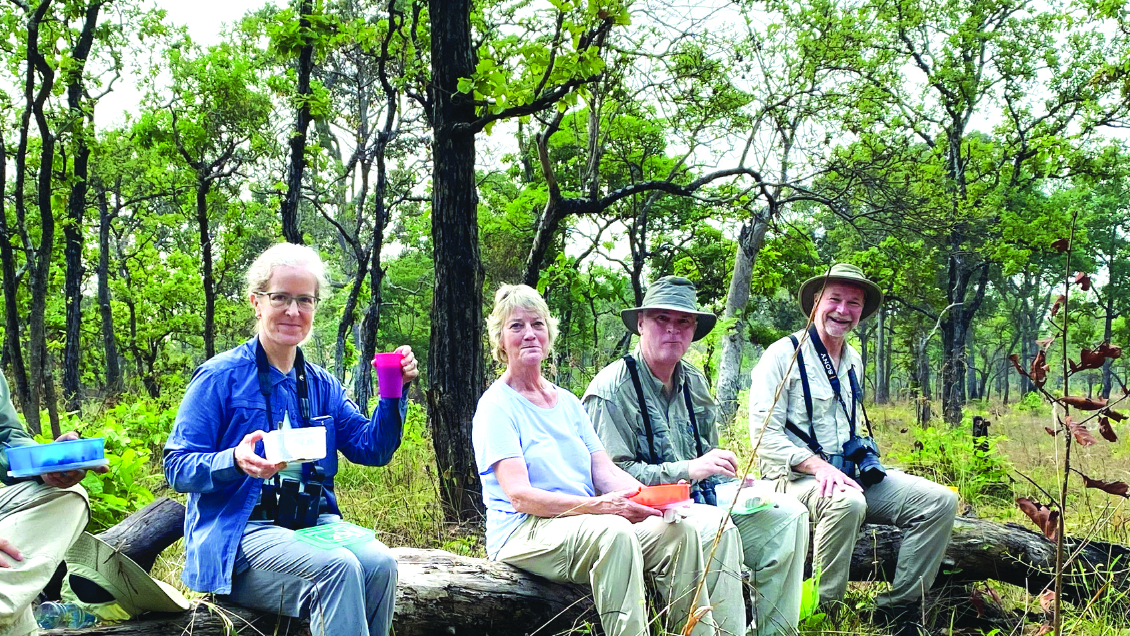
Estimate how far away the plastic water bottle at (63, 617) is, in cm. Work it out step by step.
Opposite edges: (34, 617), (98, 616)
True size: about 23.9 cm
Size in the image = sqrt((98 - 34)^2 + (617 - 616)^2) = 64 px
Focal length: about 960 px
Depth = focal length * true size / size in the image = 960 * 23.9 / 64 = 358.5 cm
